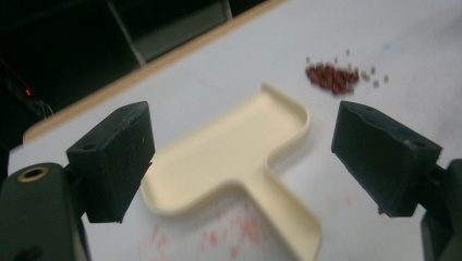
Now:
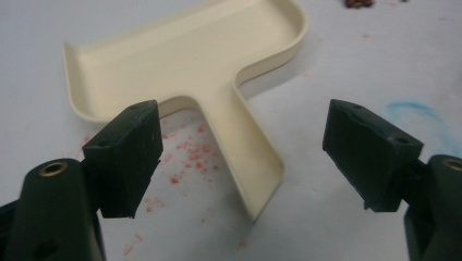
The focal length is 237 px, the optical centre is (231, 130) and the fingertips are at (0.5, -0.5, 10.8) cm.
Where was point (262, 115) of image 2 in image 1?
[292, 187]
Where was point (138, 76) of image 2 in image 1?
[191, 172]
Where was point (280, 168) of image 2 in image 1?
[317, 224]
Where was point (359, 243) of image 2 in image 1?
out of view
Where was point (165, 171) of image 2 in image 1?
[225, 245]
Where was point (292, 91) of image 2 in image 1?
[311, 164]
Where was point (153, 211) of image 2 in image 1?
out of view
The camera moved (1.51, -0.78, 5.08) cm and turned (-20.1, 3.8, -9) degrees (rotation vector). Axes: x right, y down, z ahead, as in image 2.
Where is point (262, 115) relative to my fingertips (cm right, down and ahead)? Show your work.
In image 1: (292, 187)
Lens distortion: small
Corrected for the turn = (292, 187) rotated by (20.1, -3.8, 9) degrees = (271, 110)
Shift in x = 271 - 262 = 9 px, too small to triangulate
Depth ~ 15.9 cm
Right of the camera = (x - centre x) * depth / focal length = (262 - 231) * 15.9 / 237 = 2.1 cm
Down from the camera = (y - centre y) * depth / focal length = (115 - 130) * 15.9 / 237 = -1.0 cm
Offset = (right, down, depth) - fingertips = (2.1, -1.0, 15.9) - (0.5, -0.5, 10.8) = (1.6, -0.5, 5.1) cm
Is that point where the fingertips would close? no
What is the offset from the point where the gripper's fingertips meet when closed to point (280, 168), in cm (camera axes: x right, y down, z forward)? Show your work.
In image 1: (317, 224)
Lens distortion: small, but the shift is too small to rely on once the turn is undone
Depth ~ 14.1 cm
Right of the camera = (x - centre x) * depth / focal length = (280 - 231) * 14.1 / 237 = 2.9 cm
Down from the camera = (y - centre y) * depth / focal length = (168 - 130) * 14.1 / 237 = 2.3 cm
Offset = (right, down, depth) - fingertips = (2.9, 2.3, 14.1) - (0.5, -0.5, 10.8) = (2.4, 2.8, 3.3) cm
Is that point where the fingertips would close? no
